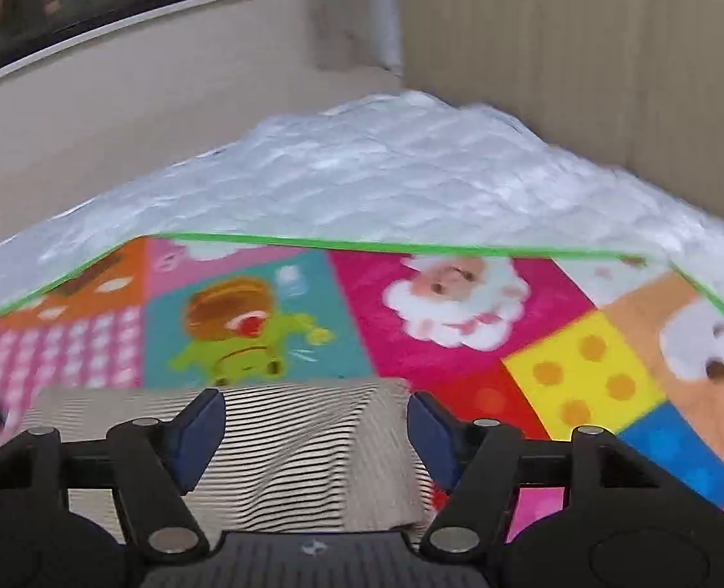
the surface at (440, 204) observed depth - 0.529 metres
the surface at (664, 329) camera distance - 0.321 metres
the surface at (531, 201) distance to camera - 0.520 metres
